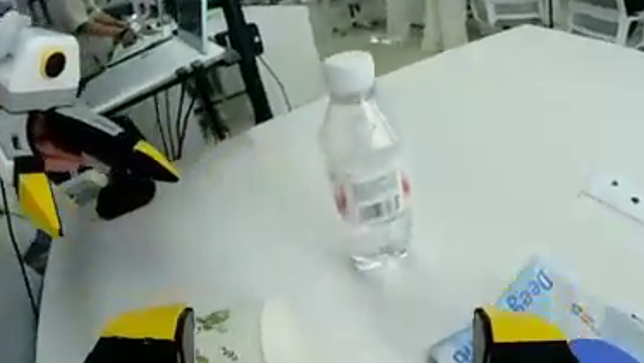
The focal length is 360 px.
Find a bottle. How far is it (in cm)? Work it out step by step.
Pixel: (361, 143)
Endpoints: (326, 168), (400, 149)
Size in the image = √((400 - 326)² + (168 - 149)²) = 76 px
Real size ≈ 5.0 cm
Distance = focal length · real size / size in the image = 360 · 5.0 / 76 = 23.7 cm
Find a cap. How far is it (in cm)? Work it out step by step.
Pixel: (349, 73)
Endpoints: (326, 76), (373, 69)
Size in the image = √((373 - 326)² + (76 - 69)²) = 48 px
Real size ≈ 2.9 cm
Distance = focal length · real size / size in the image = 360 · 2.9 / 48 = 21.8 cm
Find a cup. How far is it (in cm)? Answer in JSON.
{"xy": [249, 353], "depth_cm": 17.9}
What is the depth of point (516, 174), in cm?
35.7
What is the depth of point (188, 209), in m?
0.425
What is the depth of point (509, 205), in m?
0.318
